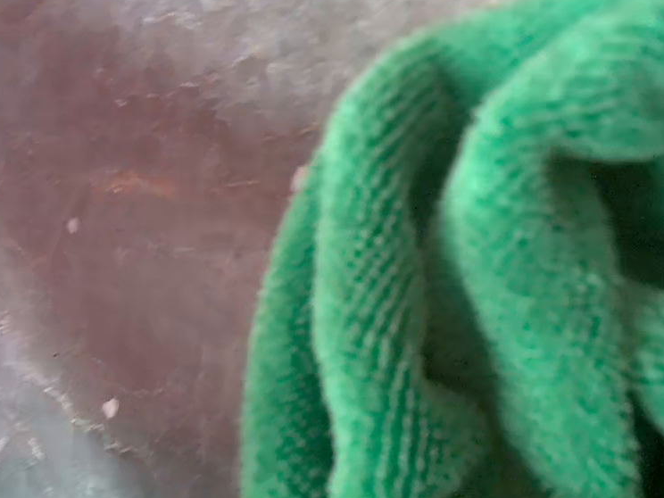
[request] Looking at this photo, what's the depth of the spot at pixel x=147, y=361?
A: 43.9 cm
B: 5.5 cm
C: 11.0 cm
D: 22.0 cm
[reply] D
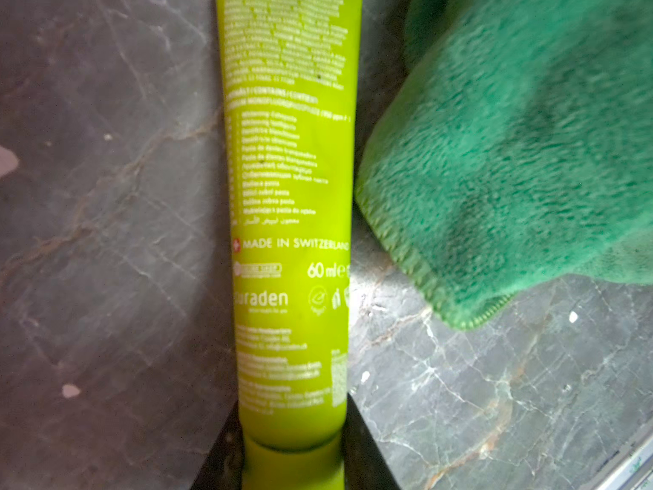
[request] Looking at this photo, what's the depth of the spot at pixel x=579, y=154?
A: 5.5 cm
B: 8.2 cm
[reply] B
